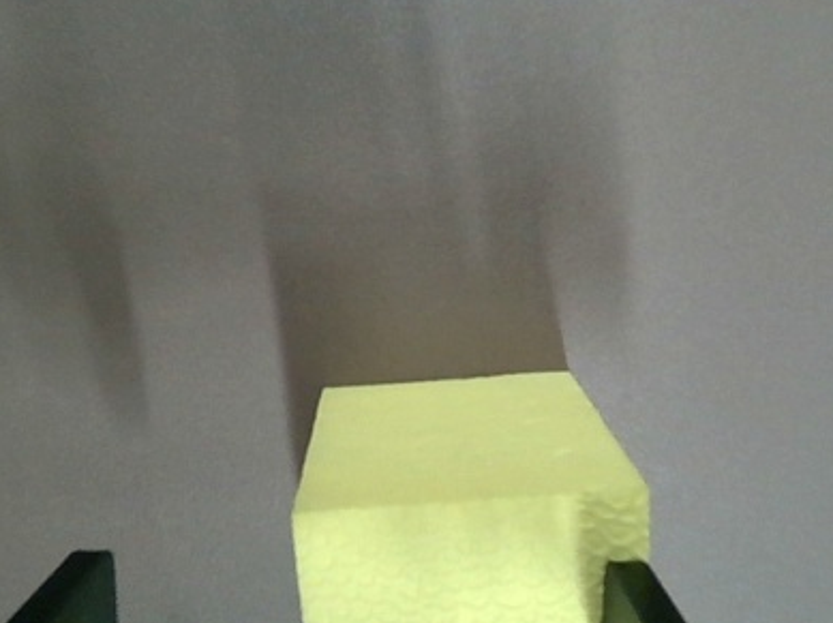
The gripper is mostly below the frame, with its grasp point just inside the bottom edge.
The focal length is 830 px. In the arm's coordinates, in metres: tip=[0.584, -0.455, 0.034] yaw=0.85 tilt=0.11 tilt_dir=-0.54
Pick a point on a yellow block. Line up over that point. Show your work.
Yellow block: at (461, 514)
Going straight down, the gripper lands at: (361, 601)
Gap right in the picture ≈ 0.018 m
Gap up in the picture ≈ 0.031 m
Picture right, in the arm's axes = (cos(yaw), sin(yaw)) = (cos(0.85), sin(0.85)) = (0.660, 0.751)
Picture up, in the arm's axes = (-sin(yaw), cos(yaw)) = (-0.751, 0.660)
Move = gap right · picture right + gap up · picture up = 0.018 · (0.660, 0.751) + 0.031 · (-0.751, 0.660) = (-0.011, 0.034) m
New position = tip + move = (0.584, -0.455) + (-0.011, 0.034) = (0.573, -0.421) m
Length of the move = √((-0.011)² + 0.034²) = 0.036 m
Lined up to begin with (within 0.02 m)? 0.036 ≥ 0.02, so no
